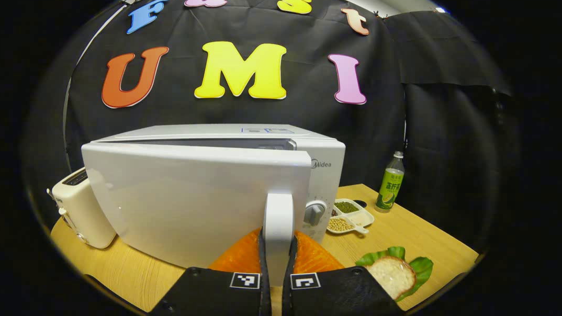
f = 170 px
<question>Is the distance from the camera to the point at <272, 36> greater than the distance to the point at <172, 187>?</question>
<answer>Yes.</answer>
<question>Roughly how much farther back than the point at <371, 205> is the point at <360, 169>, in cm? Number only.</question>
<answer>28.6</answer>
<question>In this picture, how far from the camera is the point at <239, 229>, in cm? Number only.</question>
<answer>13.2</answer>
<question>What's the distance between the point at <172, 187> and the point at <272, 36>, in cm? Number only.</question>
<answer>72.9</answer>
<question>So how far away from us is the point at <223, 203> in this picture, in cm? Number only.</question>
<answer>12.3</answer>
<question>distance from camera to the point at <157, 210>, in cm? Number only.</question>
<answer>12.1</answer>
